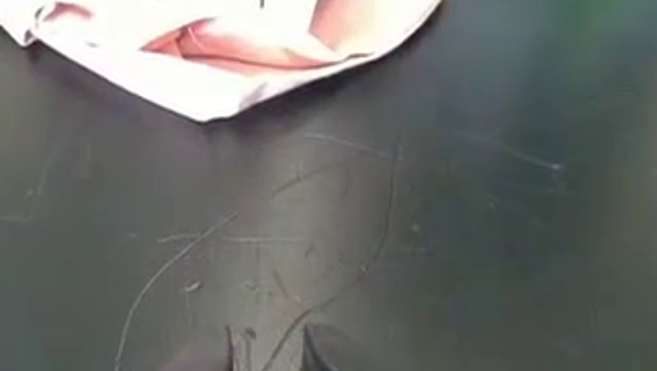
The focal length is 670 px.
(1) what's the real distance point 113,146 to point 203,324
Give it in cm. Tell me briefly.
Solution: Around 6.6 centimetres, point to point.
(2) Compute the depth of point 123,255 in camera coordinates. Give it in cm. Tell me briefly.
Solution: Roughly 16.7 centimetres from the viewpoint.
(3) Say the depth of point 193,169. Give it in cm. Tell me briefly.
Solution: Maybe 19.0 centimetres.
